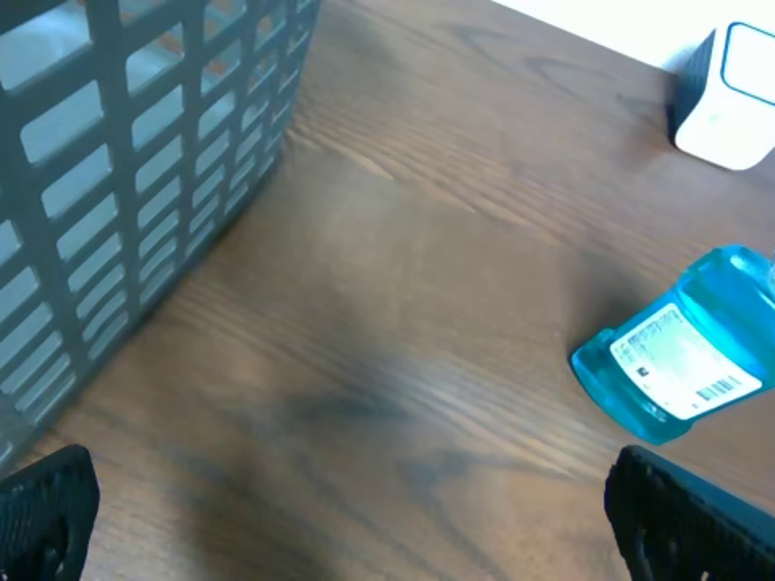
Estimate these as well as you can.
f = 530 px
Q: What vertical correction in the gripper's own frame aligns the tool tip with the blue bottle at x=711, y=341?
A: Down: 2.7 inches.
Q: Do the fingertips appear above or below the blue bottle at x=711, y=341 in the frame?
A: Below.
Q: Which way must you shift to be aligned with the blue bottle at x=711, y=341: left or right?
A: Right.
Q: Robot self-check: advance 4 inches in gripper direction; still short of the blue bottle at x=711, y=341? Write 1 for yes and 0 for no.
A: 1
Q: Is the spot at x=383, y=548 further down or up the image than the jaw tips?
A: Down.
